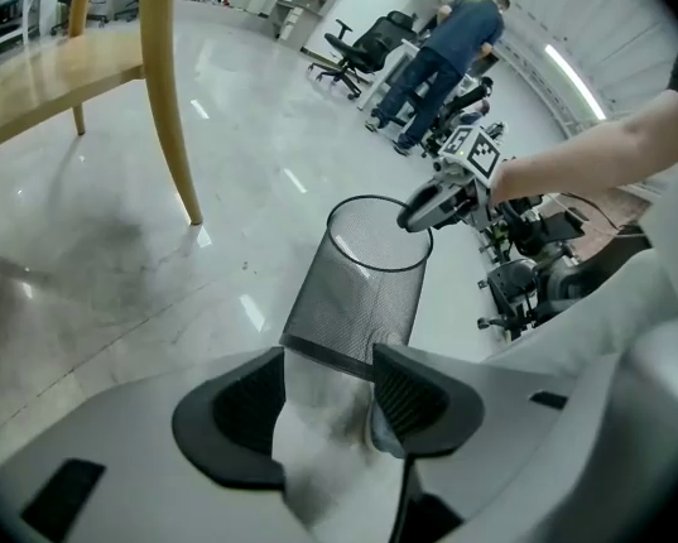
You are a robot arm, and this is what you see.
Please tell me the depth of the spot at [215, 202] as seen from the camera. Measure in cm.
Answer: About 36.7cm from the camera.
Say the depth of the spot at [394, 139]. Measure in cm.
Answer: Estimated at 148.3cm.
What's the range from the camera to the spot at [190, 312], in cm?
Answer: About 26.9cm.
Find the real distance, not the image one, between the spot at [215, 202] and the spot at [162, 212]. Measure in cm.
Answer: Straight line: 11.8cm.
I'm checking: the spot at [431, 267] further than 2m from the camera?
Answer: No.
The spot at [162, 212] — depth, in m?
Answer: It's about 0.289m away.
